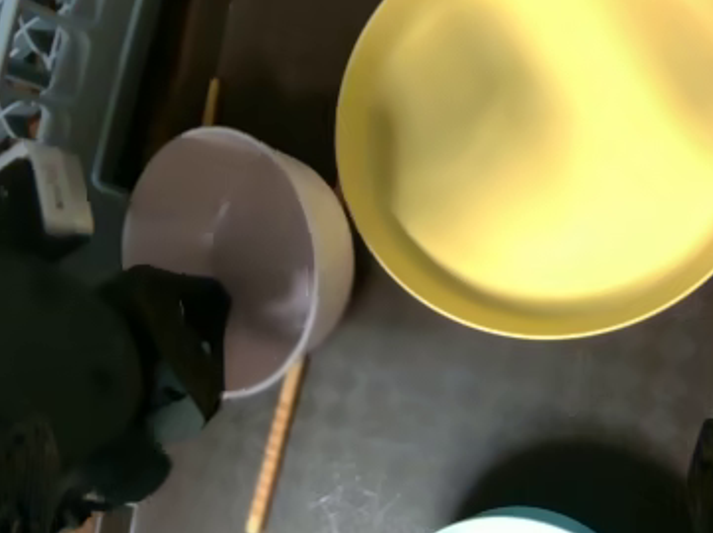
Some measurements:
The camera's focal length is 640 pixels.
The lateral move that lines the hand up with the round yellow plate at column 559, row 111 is 8.6 centimetres to the right.
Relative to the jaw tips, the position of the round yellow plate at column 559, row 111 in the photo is higher.
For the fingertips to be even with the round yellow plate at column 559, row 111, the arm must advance 21.4 centimetres.
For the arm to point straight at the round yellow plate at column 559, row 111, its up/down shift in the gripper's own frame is 0.3 centimetres up.
